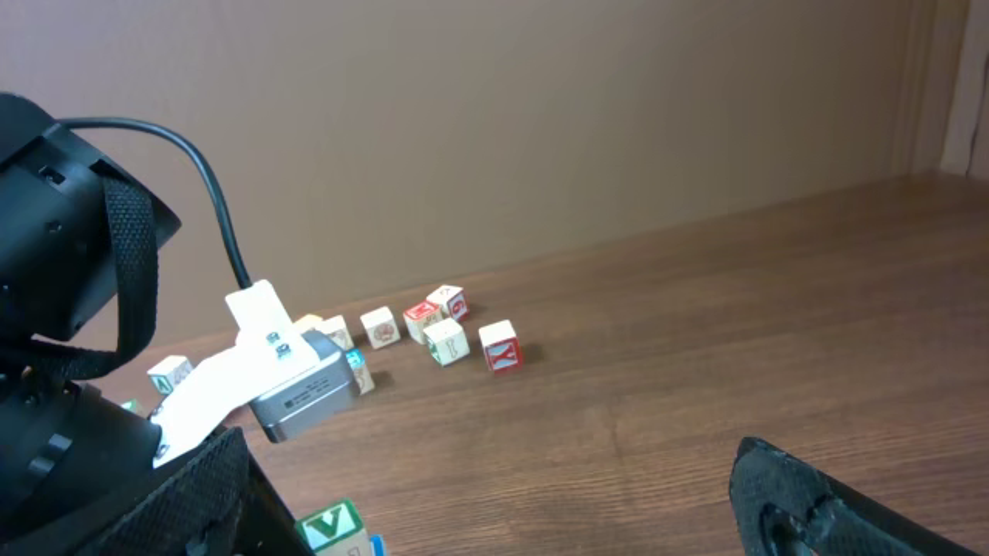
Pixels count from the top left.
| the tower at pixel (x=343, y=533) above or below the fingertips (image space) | below |
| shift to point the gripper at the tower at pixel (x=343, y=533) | left by 7.2 cm, down by 14.4 cm |
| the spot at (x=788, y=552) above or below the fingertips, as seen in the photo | below |
